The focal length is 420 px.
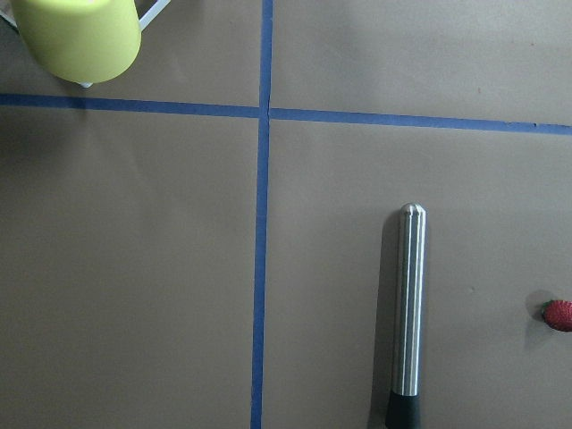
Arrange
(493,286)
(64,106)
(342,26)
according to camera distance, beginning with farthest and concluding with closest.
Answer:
(493,286) > (342,26) > (64,106)

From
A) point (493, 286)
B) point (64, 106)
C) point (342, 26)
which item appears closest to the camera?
point (64, 106)

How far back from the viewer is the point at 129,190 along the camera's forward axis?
36.0cm

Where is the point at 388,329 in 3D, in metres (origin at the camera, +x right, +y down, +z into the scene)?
(0.096, 0.106, 0.392)

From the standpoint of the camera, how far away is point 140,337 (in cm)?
36.4

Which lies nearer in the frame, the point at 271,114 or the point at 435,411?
the point at 271,114

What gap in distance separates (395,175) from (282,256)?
13.0cm

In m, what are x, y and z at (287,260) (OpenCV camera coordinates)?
(0.001, 0.040, 0.378)

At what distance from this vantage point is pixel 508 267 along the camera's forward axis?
0.405 meters

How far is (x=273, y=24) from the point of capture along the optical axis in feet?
1.217

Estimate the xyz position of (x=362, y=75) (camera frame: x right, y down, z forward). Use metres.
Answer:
(0.070, -0.130, 0.382)

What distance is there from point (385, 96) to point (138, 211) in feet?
0.808

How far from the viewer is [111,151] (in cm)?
35.8

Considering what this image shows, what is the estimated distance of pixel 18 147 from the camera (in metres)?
0.348

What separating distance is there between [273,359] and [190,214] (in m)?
0.152

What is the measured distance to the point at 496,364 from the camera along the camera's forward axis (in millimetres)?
406

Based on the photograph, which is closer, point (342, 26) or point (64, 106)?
point (64, 106)

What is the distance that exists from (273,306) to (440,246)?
168mm

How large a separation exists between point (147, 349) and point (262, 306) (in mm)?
107

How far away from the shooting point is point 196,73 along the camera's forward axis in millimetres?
364

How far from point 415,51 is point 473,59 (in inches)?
2.29

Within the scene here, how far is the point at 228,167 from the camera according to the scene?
0.370m

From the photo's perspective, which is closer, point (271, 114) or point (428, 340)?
point (271, 114)
